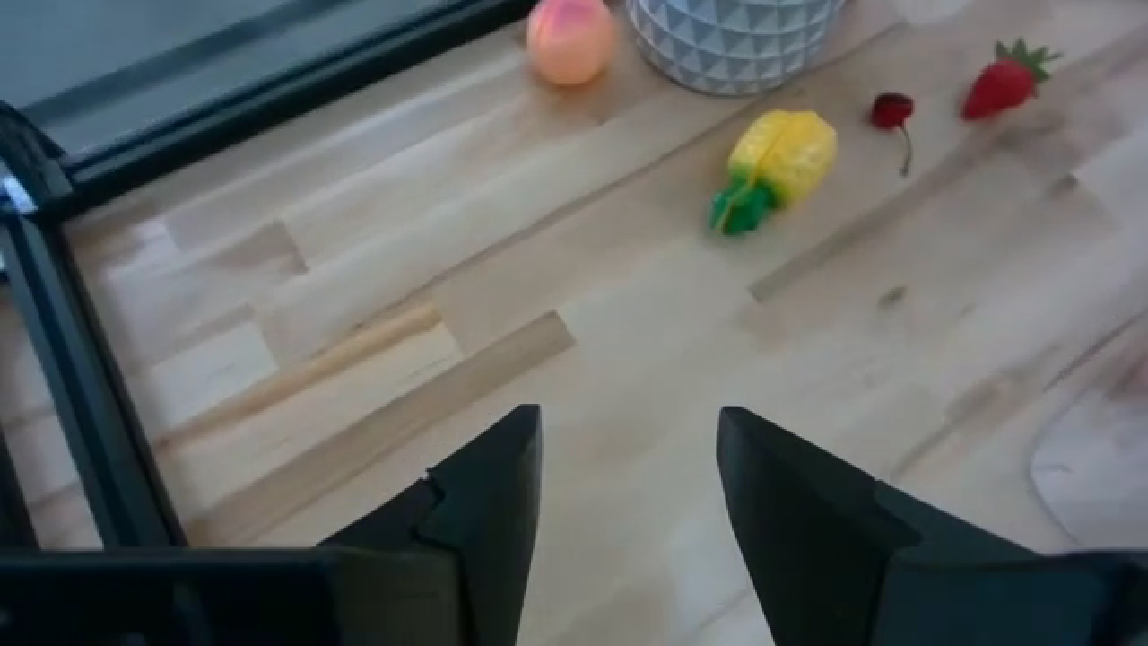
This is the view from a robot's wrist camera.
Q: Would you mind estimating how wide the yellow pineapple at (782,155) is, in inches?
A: That'd be about 1.7 in.
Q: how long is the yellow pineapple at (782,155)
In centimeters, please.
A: Probably 7.6 cm.
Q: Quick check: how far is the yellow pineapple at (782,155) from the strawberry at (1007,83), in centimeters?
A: Roughly 16.6 cm.
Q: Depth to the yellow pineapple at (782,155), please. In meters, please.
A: Estimated at 0.301 m.
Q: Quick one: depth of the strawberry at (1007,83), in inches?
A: Its depth is about 13.5 in.
